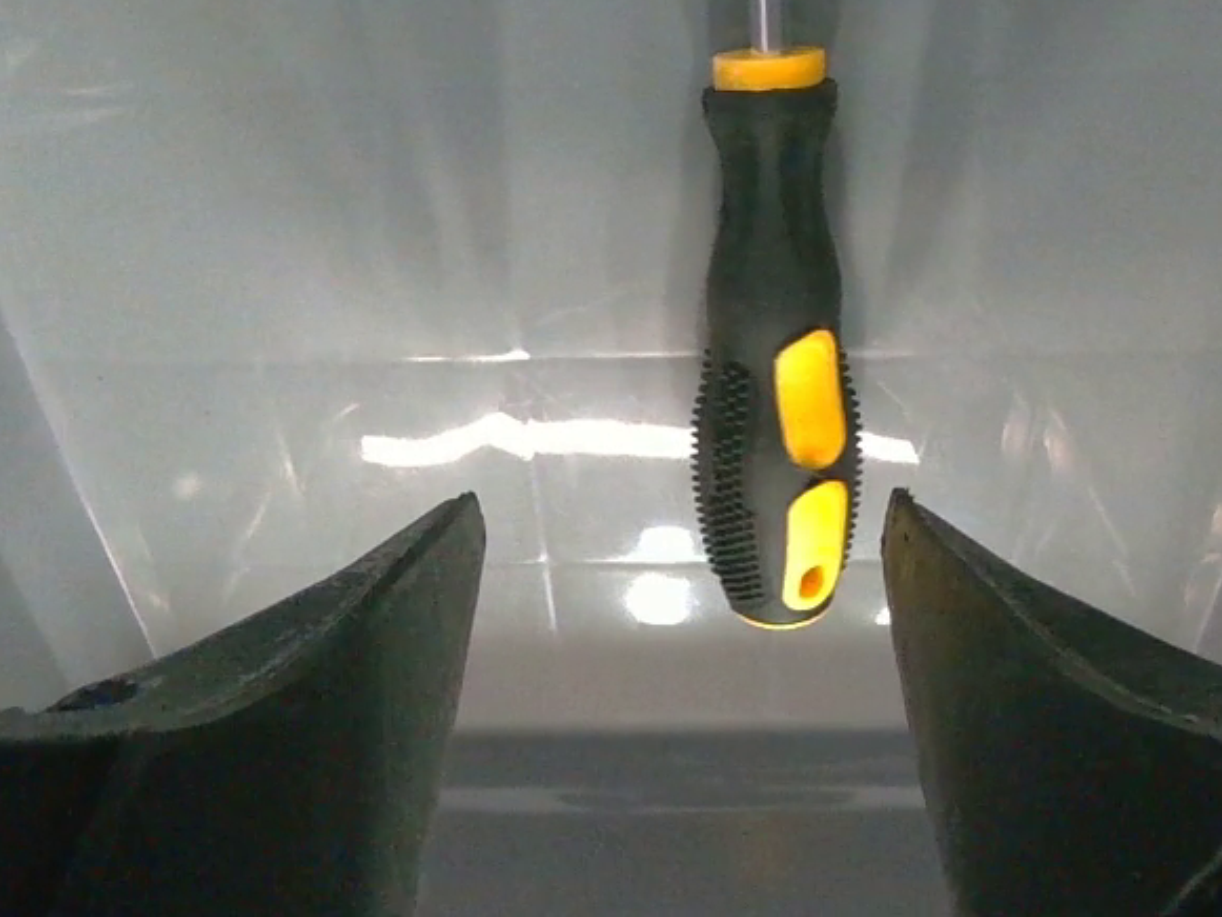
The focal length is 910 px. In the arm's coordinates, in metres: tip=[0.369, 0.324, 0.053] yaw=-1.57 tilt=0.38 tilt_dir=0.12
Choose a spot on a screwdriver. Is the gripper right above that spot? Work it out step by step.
Screwdriver: pixel (772, 428)
Spot straight below the gripper: (684, 478)
Offset right in the picture ≈ 0.014 m
Offset up in the picture ≈ 0.015 m
Picture right, in the arm's axes = (cos(yaw), sin(yaw)) = (cos(-1.57), sin(-1.57)) = (0.001, -1.000)
Picture up, in the arm's axes = (-sin(yaw), cos(yaw)) = (1.000, 0.001)
Move = offset right × picture right + offset up × picture up = 0.014 × (0.001, -1.000) + 0.015 × (1.000, 0.001) = (0.015, -0.014) m
Target = tip + move = (0.369, 0.324) + (0.015, -0.014) = (0.384, 0.310) m
Length of the move = √(0.015² + (-0.014)²) = 0.021 m
Lined up (within 0.02 m)? 0.021 ≥ 0.02, so no
